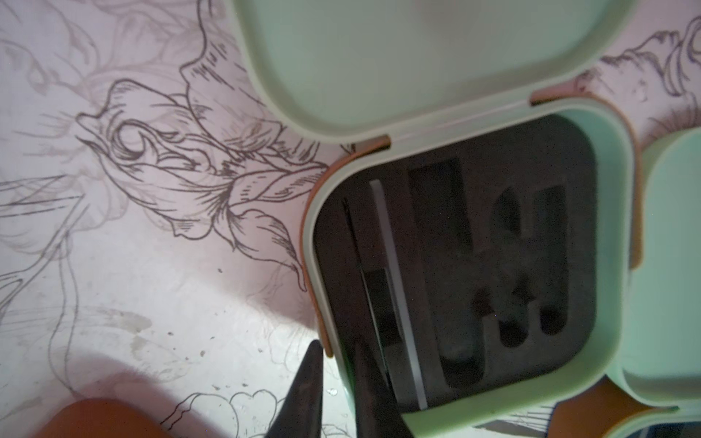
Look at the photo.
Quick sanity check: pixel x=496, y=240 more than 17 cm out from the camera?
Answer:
No.
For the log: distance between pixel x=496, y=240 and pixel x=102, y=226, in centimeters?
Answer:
About 13.9 cm.
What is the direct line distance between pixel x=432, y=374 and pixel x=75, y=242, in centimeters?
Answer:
Somewhere around 13.8 cm.
